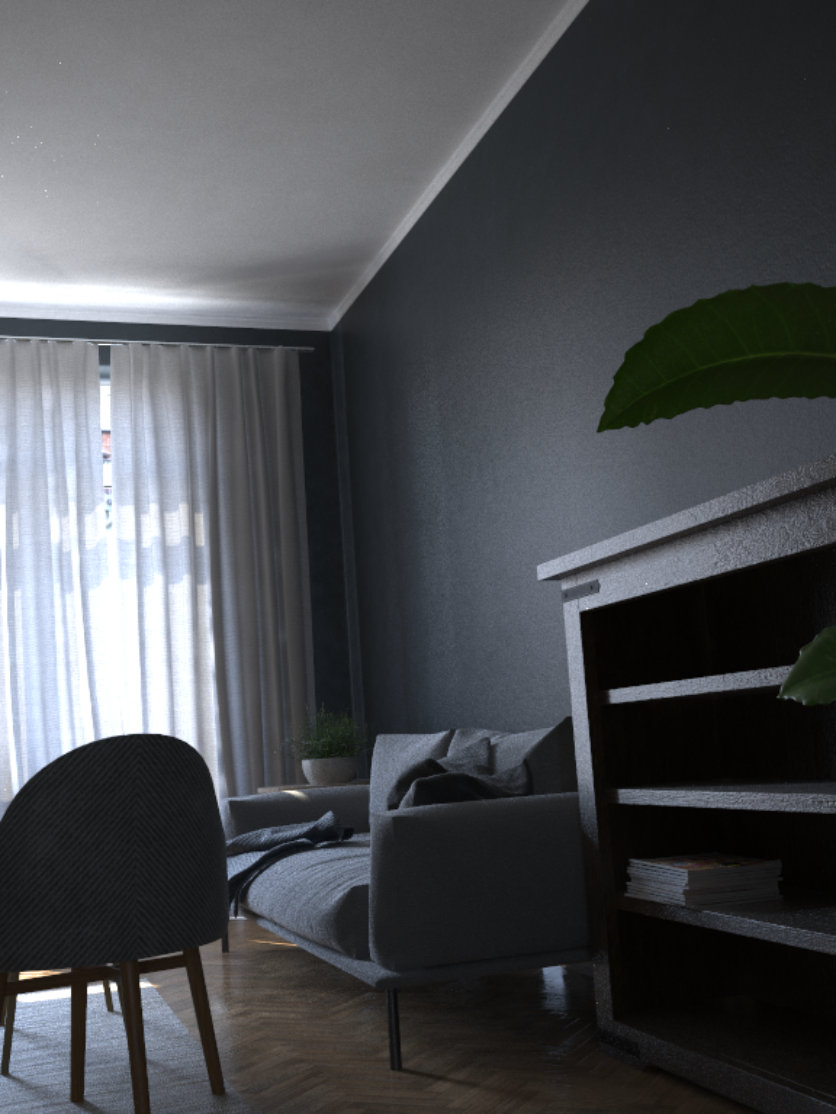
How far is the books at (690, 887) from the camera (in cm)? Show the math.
Edges: (629, 879), (776, 882)
Real size ≈ 32.6 cm
Apparent size = √((776 - 629)² + (882 - 879)²) = 147 px
Focal length ≈ 1290 px
Distance = focal length × real size / apparent size = 1290 × 32.6 / 147 = 286.1 cm
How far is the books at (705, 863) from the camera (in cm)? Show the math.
Edges: (628, 863), (780, 863)
Real size ≈ 33.7 cm
Apparent size = 780 - 628 = 152 px
Distance = focal length × real size / apparent size = 1290 × 33.7 / 152 = 286.0 cm
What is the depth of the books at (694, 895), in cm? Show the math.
Edges: (626, 895), (780, 894)
Real size ≈ 34.1 cm
Apparent size = √((780 - 626)² + (895 - 894)²) = 154 px
Distance = focal length × real size / apparent size = 1290 × 34.1 / 154 = 285.6 cm
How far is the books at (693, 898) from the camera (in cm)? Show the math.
Edges: (625, 895), (780, 898)
Real size ≈ 34.2 cm
Apparent size = √((780 - 625)² + (898 - 895)²) = 155 px
Distance = focal length × real size / apparent size = 1290 × 34.2 / 155 = 284.6 cm
